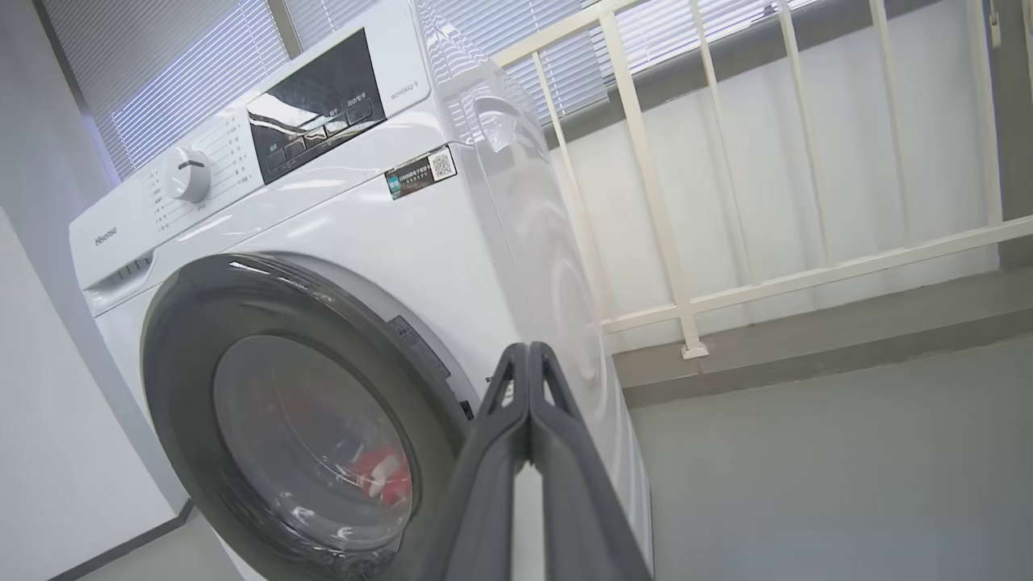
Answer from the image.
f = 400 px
Which way does the dial travel if it's shoved inward, toward the photo's middle, left or right? Answer: right
What sign is the dial's horizontal offset from centre if rightward counts as positive, negative or positive? Answer: negative
